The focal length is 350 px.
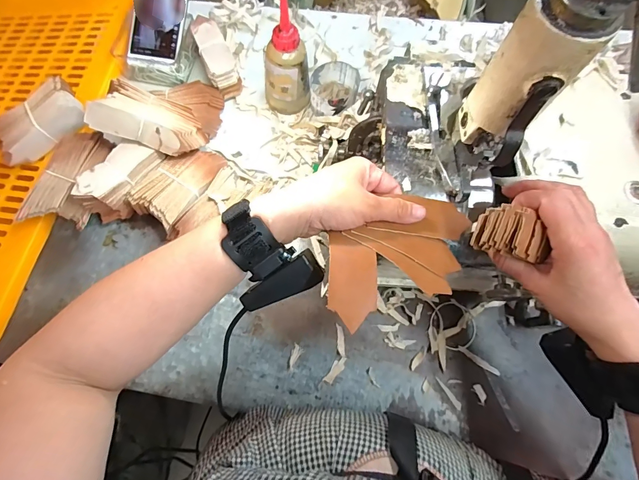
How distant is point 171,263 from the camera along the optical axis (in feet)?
0.836

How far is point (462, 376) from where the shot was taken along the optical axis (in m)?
0.424

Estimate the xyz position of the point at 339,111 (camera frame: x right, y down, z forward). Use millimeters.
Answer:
(27, -181, 490)

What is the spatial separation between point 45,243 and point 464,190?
49.8 cm

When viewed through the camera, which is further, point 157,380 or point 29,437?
point 157,380

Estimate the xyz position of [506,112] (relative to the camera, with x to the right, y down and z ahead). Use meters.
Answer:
(0.130, -0.089, 0.246)

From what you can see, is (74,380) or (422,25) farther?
(422,25)

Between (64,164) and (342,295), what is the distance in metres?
0.376

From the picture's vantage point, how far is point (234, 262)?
0.874ft

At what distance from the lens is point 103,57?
1.640ft

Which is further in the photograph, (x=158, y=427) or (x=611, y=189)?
(x=158, y=427)

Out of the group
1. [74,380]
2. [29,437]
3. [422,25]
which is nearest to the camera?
[29,437]

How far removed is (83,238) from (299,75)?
0.356 m

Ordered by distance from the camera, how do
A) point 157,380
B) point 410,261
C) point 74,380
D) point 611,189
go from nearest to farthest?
point 74,380, point 410,261, point 611,189, point 157,380

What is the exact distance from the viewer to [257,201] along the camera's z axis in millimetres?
274

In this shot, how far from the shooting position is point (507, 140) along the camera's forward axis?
9.92 inches

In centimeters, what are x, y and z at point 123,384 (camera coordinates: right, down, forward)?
(-14.8, 10.8, 26.5)

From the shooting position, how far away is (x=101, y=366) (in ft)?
0.780

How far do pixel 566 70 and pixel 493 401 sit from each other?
13.99 inches

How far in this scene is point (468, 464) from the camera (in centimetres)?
29.9

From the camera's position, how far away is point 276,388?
0.413 metres

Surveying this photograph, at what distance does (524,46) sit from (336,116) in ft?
1.029

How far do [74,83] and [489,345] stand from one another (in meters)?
0.669
